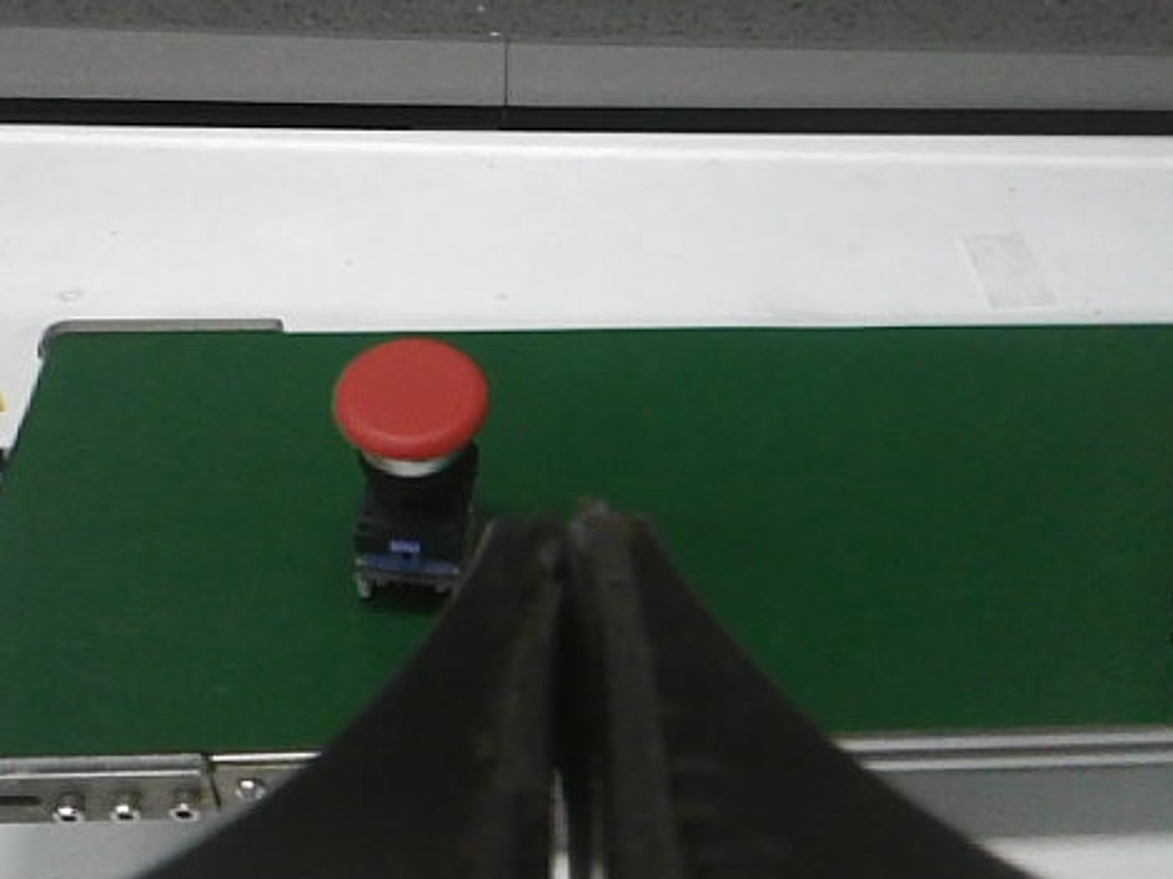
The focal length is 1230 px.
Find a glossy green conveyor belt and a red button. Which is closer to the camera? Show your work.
Glossy green conveyor belt: at (945, 523), depth ≈ 37.0 cm
Red button: at (408, 398), depth ≈ 31.8 cm
Depths: 31.8 < 37.0
Closer to the camera: red button
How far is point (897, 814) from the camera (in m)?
0.070
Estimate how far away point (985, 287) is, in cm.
54.1
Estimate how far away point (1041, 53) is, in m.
0.591
